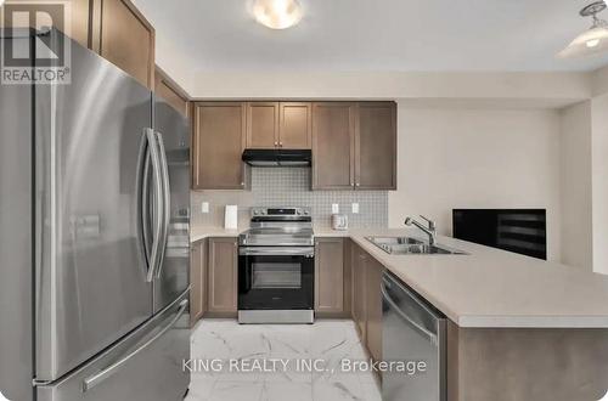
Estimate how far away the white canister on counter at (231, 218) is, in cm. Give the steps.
Opposite edges: (231, 204), (230, 230)
Real size: about 28.5 cm
Size in the image = sqrt((231 - 230)^2 + (230 - 204)^2) = 26 px
Focal length: about 340 px
Depth = focal length * real size / size in the image = 340 * 28.5 / 26 = 372.7 cm
